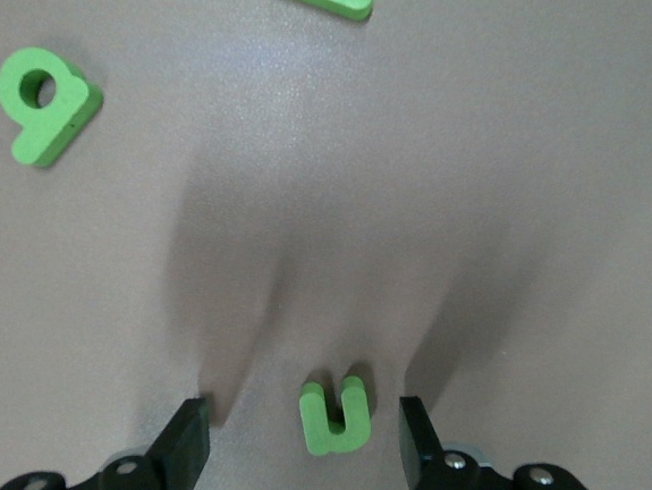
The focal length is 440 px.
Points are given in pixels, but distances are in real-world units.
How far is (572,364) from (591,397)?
15 mm

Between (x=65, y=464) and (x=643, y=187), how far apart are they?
224 millimetres

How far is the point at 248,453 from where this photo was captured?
15.7 cm

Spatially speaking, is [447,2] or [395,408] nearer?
[447,2]

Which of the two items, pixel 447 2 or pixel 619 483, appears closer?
pixel 447 2

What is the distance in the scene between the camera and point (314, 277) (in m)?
0.148

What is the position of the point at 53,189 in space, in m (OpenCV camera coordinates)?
(-0.088, -0.018, 0.143)

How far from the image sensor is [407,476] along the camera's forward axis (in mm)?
136

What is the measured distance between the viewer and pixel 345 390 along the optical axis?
0.147 m

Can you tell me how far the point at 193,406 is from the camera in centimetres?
14.6

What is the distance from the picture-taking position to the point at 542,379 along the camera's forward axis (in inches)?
6.06

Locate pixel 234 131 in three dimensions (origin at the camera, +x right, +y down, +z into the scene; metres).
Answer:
(-0.029, -0.036, 0.140)

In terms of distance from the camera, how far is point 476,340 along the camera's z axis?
151 mm

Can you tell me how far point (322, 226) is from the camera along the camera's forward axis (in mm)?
145

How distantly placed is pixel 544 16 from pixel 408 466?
146mm

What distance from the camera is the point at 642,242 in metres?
0.147

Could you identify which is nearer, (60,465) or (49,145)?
(49,145)

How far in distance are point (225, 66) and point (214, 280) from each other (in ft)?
0.225

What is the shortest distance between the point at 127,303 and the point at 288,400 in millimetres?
65

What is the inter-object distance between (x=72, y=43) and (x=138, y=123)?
30 millimetres

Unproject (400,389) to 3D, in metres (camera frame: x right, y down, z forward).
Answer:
(0.027, 0.051, 0.154)
